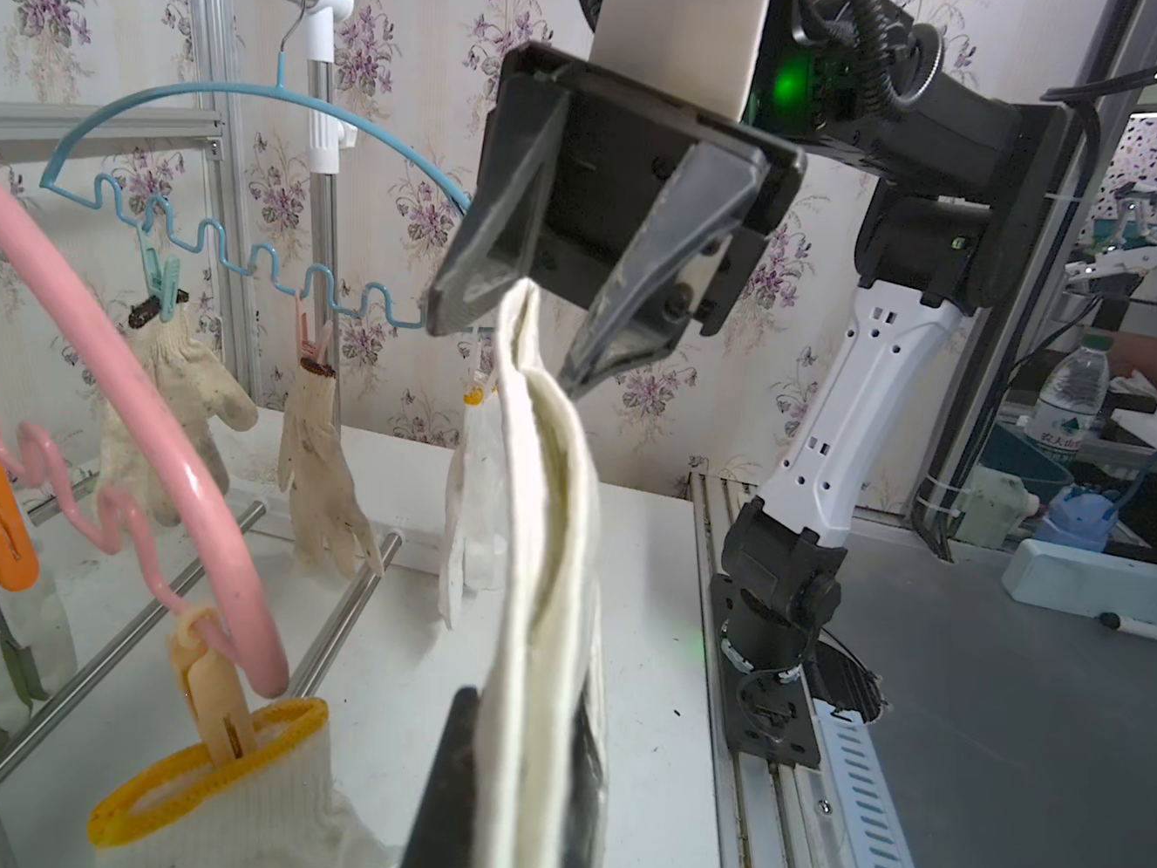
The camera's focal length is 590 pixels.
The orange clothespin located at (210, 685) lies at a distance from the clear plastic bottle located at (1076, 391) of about 112.6cm.
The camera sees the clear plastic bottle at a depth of 83.3cm.
